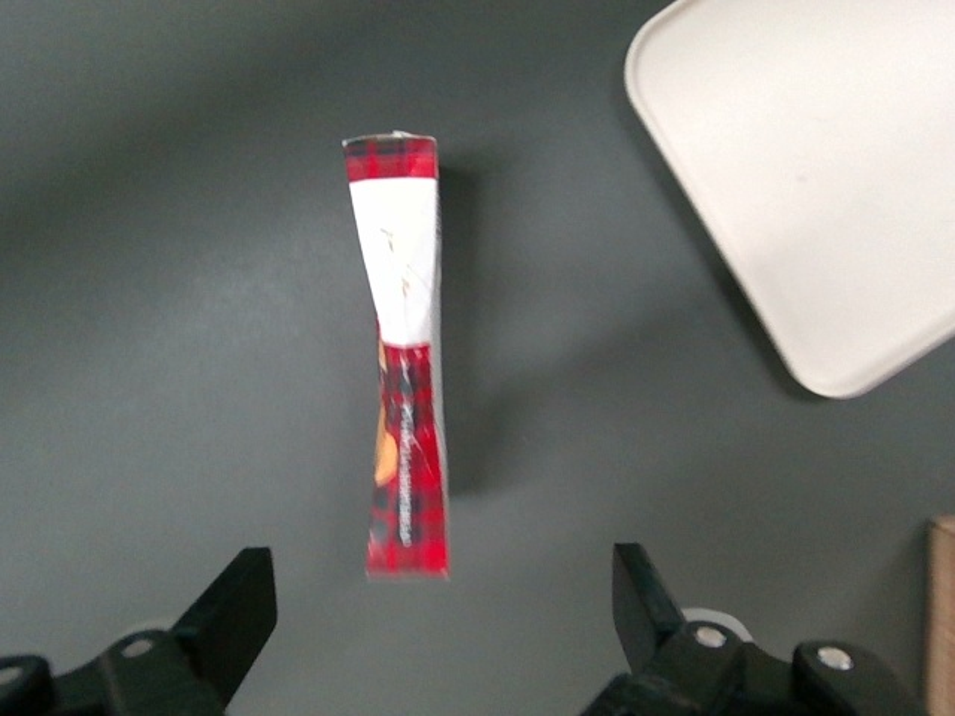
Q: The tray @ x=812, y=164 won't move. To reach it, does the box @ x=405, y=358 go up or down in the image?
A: up
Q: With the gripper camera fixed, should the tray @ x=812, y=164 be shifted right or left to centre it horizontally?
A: left
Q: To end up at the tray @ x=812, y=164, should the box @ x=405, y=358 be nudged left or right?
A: right
